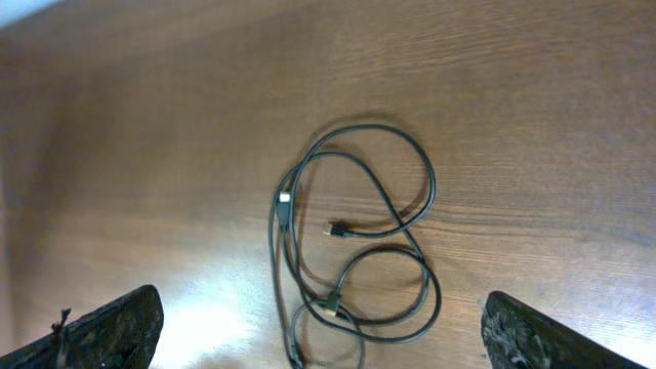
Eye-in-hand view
Which way is the small plug near 335,230, left or right of the gripper jaws? Reply in plain English. With respect to the fingers, the small plug near 335,230 is located on the right.
What depth does the camera see the small plug near 335,230 at? No need to be exact. Reply in plain English. The small plug near 335,230 appears at a camera distance of 0.40m.
